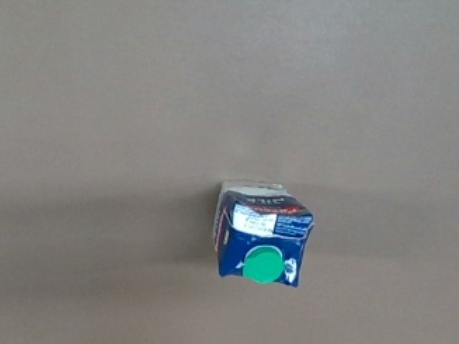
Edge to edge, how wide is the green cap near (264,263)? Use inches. 1.3 in
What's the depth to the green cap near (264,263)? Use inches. 17.8 in
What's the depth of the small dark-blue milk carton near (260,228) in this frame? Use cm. 45.1 cm
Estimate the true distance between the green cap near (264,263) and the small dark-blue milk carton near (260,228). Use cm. 3.0 cm
